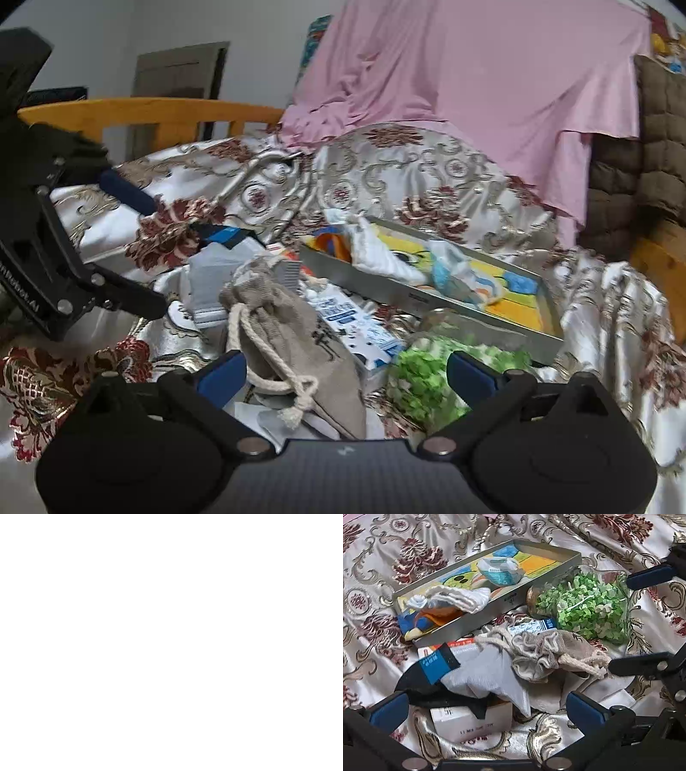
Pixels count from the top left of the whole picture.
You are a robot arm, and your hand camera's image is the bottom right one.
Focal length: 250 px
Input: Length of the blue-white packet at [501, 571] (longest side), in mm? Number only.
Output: 77
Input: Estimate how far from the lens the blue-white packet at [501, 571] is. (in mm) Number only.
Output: 422
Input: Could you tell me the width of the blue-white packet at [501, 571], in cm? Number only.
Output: 5.4
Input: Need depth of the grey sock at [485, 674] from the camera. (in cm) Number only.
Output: 19.1
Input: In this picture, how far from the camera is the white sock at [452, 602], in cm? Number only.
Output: 35.1
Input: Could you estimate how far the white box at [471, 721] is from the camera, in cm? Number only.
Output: 21.5
